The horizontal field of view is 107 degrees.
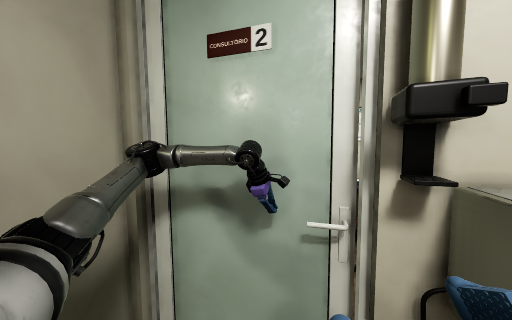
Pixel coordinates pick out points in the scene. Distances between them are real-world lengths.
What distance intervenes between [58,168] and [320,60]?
0.914 meters

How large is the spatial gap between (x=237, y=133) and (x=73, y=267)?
54.4 centimetres

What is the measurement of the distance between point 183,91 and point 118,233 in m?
0.647

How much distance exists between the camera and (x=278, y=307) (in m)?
0.722

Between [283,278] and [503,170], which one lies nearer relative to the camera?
[503,170]

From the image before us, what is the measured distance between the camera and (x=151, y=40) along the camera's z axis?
2.547 feet

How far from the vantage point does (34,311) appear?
0.595 feet

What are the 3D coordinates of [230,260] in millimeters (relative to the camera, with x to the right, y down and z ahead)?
(-103, 405, 764)

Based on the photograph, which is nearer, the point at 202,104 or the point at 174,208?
the point at 202,104

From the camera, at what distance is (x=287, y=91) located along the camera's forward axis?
0.654 metres

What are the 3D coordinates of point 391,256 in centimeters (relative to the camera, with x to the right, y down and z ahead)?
(35.0, 24.9, 49.0)

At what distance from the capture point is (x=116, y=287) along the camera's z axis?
78.6 cm

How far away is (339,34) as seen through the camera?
586 millimetres

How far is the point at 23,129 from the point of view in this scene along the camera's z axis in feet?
1.760

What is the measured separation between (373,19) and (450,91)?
0.982 ft

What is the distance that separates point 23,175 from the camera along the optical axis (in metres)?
0.538

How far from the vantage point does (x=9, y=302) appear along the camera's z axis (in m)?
0.165

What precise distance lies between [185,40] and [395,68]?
723 mm

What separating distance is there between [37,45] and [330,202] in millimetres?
1018

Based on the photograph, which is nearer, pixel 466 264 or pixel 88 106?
pixel 466 264

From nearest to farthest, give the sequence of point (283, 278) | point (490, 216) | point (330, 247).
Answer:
point (490, 216), point (330, 247), point (283, 278)

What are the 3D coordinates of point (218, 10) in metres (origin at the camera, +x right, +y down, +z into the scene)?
(-0.138, -0.552, 0.701)

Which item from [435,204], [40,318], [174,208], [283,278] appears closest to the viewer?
[40,318]
